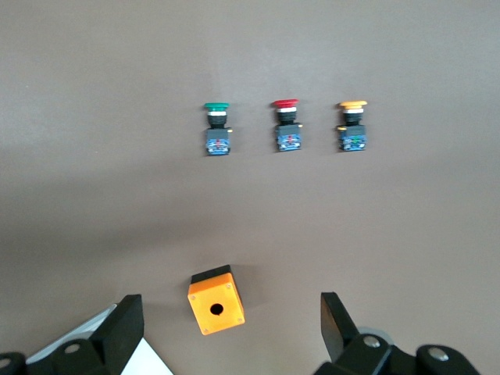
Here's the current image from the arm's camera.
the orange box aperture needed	7.6 cm
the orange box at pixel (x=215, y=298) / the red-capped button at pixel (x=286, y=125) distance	29.1 cm
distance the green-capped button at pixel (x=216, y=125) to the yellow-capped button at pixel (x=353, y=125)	21.5 cm
